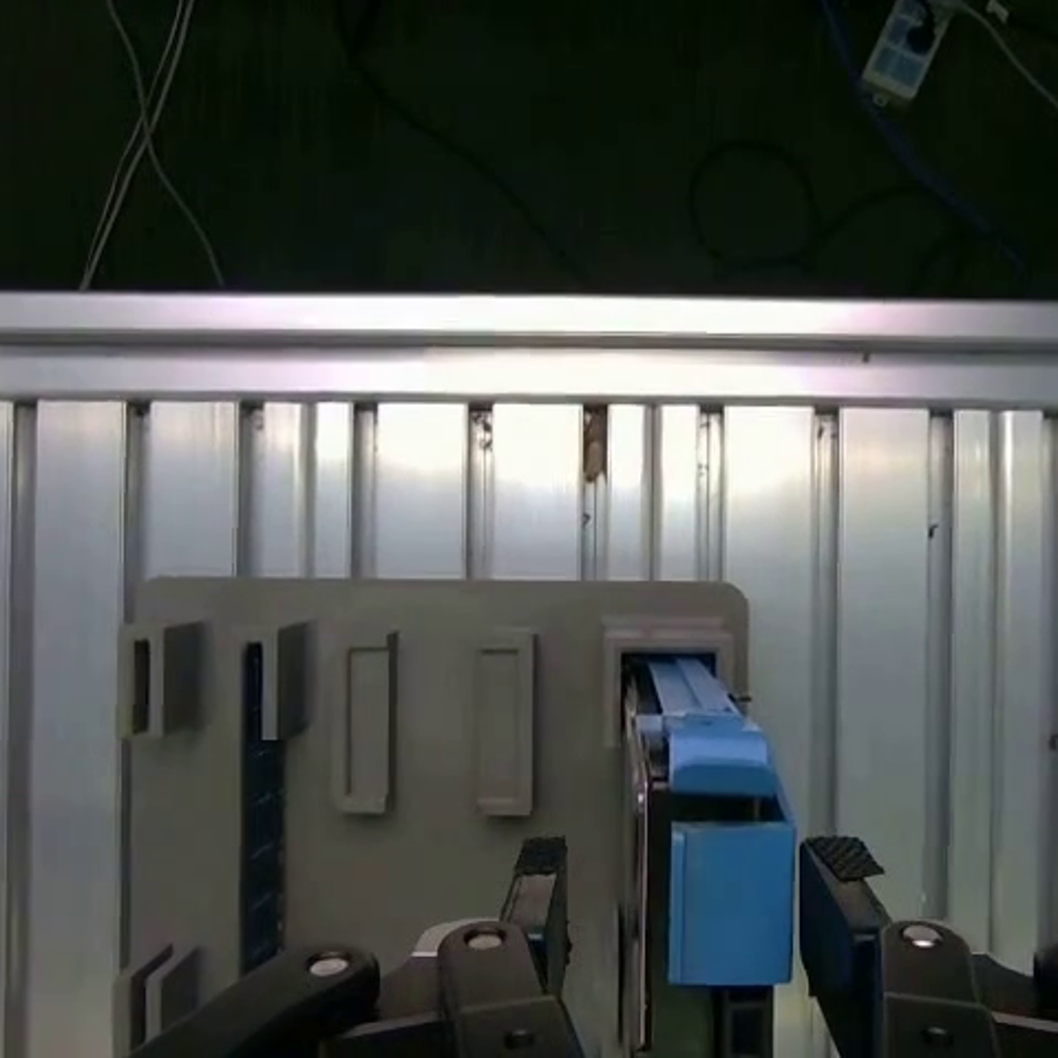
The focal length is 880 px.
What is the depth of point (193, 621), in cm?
29.2
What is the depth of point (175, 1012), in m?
0.276
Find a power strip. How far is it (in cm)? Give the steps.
Location: (893, 73)
Opposite edges: (881, 37), (931, 61)
Apparent span = sqrt((931 - 881)**2 + (61 - 37)**2) = 55 px
Actual span ~ 7.1 cm
Distance from the camera = focal length * actual span / apparent span = 880 * 7.1 / 55 = 113.6 cm
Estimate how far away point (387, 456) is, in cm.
30.2
